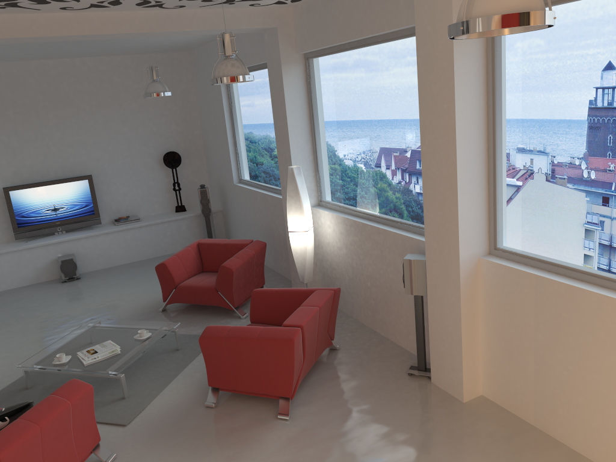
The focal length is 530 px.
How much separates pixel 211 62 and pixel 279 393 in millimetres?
6138

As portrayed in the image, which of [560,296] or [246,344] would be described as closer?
[560,296]

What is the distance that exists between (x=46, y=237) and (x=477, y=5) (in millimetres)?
8650

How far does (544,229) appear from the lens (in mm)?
3697

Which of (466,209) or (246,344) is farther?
(246,344)

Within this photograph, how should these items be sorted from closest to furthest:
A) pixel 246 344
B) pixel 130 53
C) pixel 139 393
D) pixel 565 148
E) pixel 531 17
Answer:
pixel 531 17
pixel 565 148
pixel 246 344
pixel 139 393
pixel 130 53

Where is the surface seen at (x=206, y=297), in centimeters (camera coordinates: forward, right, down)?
(652, -124, 81)

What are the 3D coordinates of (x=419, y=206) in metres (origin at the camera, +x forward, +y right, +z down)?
(4.87, 1.02, -0.22)

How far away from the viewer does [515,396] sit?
409 cm

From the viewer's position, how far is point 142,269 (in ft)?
29.1

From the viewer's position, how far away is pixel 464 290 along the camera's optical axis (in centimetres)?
412

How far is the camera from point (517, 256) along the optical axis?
3.92 m

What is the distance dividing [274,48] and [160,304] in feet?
12.0

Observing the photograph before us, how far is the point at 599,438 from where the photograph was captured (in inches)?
137

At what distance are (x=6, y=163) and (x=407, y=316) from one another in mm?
7147

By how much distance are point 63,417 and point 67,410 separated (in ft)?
0.16

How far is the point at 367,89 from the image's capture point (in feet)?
17.1

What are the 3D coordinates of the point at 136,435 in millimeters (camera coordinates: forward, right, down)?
(4360, -1404, 1669)

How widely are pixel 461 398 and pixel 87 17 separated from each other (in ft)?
15.9

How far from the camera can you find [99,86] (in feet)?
30.0

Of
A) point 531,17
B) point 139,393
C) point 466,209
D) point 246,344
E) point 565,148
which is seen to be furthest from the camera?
point 139,393

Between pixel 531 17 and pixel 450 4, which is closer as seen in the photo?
pixel 531 17

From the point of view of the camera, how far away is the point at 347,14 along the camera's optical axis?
5.05 metres
